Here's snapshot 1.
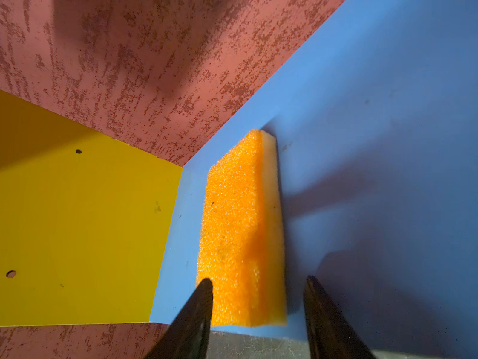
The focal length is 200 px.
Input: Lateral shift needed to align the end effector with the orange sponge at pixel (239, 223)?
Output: Left 0.008 m
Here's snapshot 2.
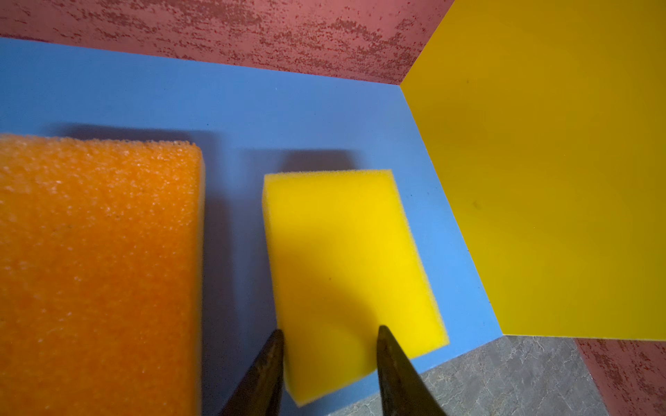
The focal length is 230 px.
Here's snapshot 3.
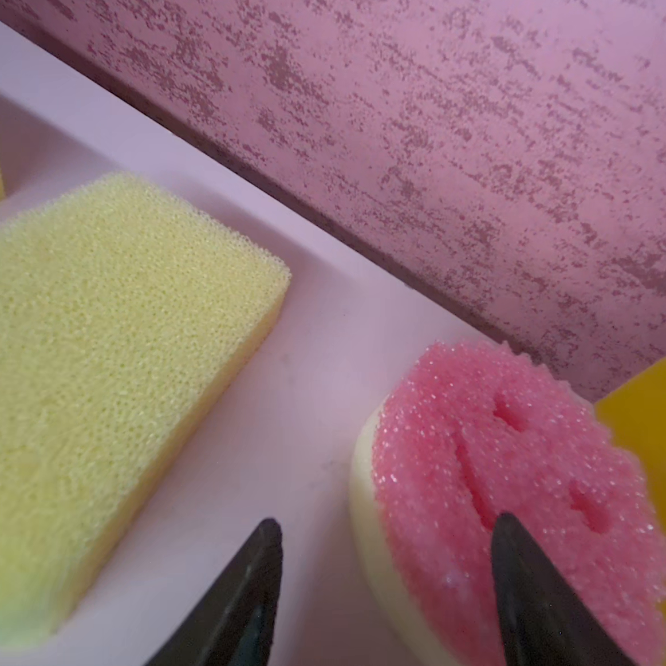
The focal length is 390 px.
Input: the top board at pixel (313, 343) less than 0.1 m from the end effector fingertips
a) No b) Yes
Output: b) Yes
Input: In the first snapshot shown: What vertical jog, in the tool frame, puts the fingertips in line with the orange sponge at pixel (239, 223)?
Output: Up 0.005 m
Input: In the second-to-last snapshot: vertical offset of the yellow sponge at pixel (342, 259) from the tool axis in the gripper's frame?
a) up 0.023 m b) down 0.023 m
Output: a) up 0.023 m
